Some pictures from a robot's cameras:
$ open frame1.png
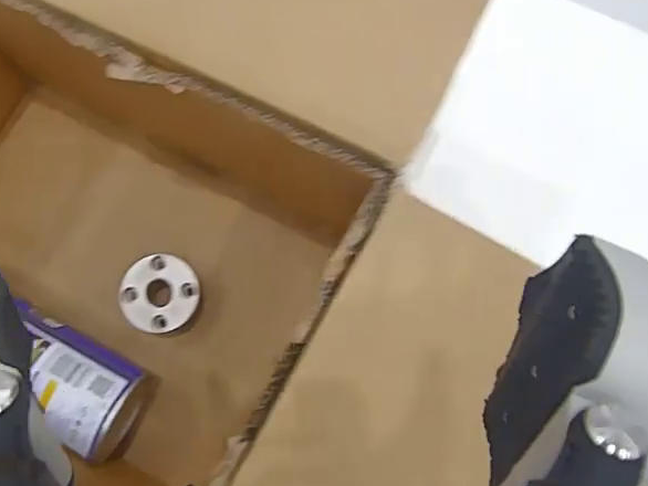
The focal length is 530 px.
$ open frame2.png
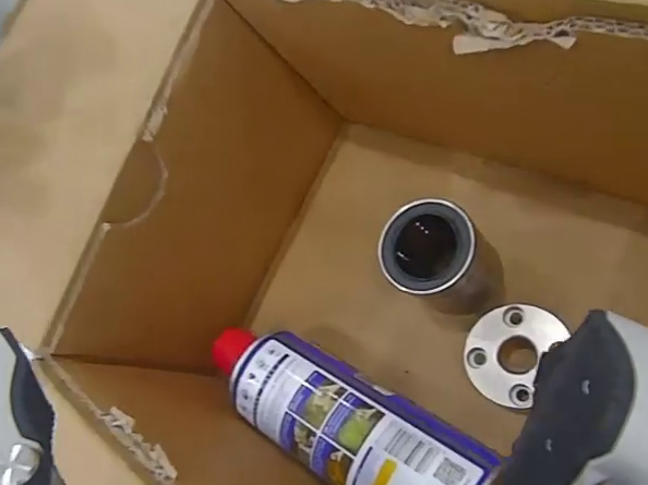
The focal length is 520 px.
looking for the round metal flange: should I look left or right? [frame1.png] Left
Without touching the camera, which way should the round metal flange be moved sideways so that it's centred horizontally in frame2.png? Left
